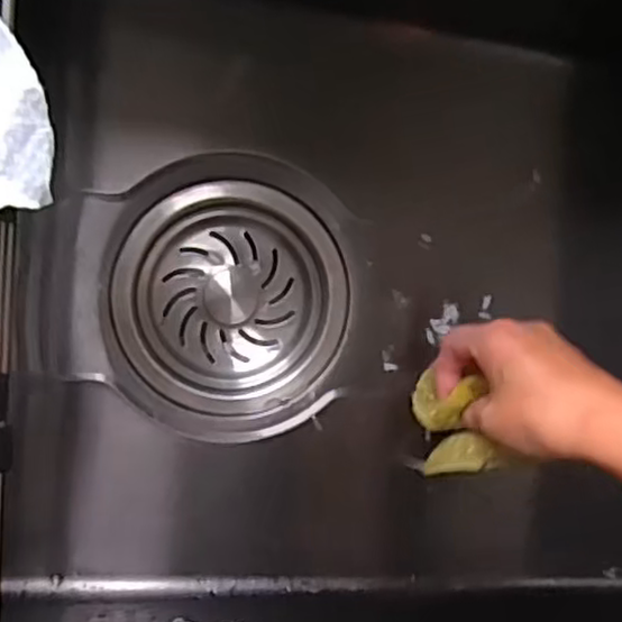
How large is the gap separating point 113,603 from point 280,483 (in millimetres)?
344

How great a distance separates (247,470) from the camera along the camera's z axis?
0.78 meters

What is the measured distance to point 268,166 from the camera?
18.47 inches

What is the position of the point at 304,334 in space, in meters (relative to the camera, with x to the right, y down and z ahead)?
(-0.004, 0.015, 0.496)

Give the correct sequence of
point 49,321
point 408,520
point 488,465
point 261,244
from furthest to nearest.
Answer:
point 408,520
point 49,321
point 261,244
point 488,465

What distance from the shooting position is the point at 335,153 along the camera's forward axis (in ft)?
2.12

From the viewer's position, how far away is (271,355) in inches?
19.87

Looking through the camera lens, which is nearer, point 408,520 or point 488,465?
point 488,465

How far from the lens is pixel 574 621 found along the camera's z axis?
1.770 ft

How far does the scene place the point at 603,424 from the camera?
1.126 ft

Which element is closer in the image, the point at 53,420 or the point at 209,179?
the point at 209,179

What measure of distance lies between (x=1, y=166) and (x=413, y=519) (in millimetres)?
626

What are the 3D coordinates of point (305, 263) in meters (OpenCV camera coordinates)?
(-0.003, -0.030, 0.493)

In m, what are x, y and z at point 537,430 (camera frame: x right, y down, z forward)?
(0.107, 0.057, 0.366)

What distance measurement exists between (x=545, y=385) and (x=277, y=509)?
1.516 ft

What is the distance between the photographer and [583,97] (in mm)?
606

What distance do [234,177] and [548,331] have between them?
201 millimetres

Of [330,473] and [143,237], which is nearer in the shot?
[143,237]

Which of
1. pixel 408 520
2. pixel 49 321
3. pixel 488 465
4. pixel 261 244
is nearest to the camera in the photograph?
pixel 488 465

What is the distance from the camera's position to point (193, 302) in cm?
49.2

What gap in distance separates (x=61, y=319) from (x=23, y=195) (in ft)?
1.07

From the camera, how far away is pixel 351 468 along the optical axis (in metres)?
0.79

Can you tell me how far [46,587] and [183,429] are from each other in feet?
0.38
